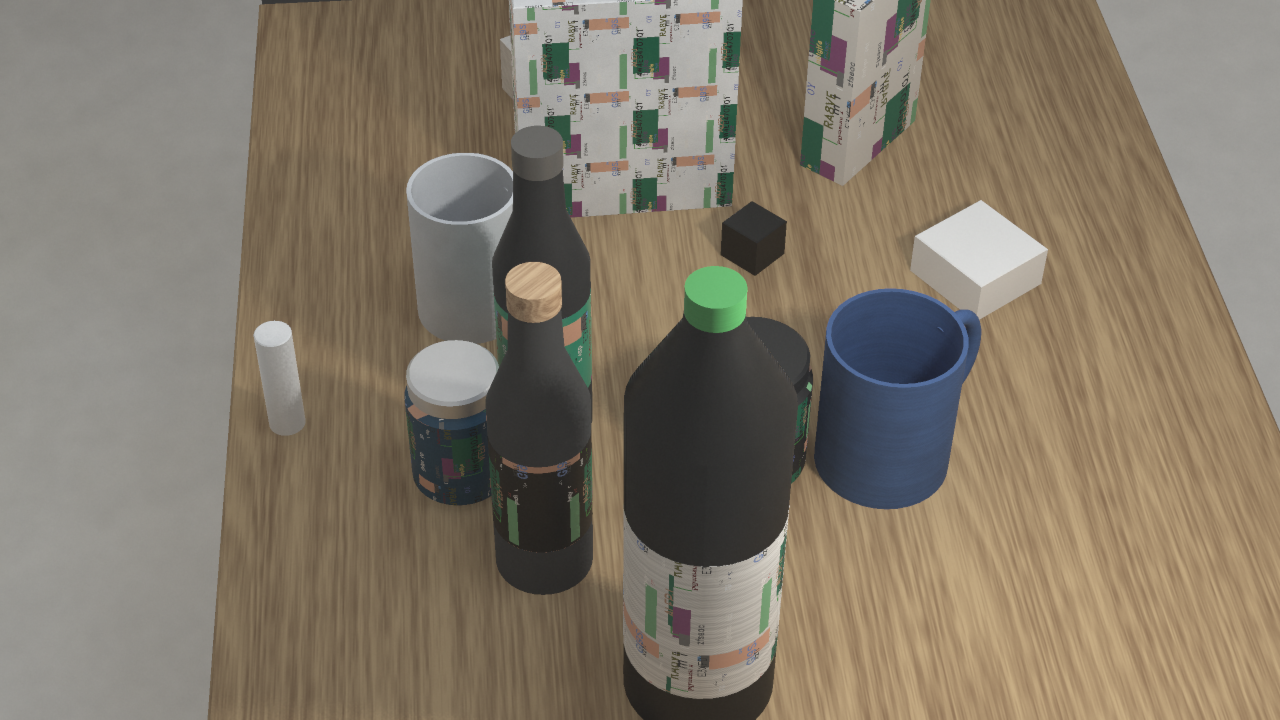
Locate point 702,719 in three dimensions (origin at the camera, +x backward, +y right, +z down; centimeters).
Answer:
(-114.9, 3.5, 20.2)

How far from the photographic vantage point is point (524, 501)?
46.38 inches

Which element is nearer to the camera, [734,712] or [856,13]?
[734,712]

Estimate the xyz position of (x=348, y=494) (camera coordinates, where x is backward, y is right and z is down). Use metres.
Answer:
(-1.293, -0.185, 0.085)

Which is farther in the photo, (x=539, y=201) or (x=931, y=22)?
(x=931, y=22)

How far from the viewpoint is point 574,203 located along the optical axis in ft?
4.83

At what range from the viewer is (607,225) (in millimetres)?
1478

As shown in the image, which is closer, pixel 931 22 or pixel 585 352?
pixel 585 352

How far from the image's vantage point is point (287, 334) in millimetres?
1278

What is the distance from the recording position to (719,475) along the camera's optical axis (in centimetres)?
100.4

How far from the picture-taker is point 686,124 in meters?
1.43

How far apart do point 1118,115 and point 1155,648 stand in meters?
0.51

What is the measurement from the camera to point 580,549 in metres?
1.22

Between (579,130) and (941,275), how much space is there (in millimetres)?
271

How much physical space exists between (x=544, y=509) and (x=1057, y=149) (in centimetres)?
57.3

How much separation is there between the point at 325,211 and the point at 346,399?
0.19 m

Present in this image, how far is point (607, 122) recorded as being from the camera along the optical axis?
4.675ft
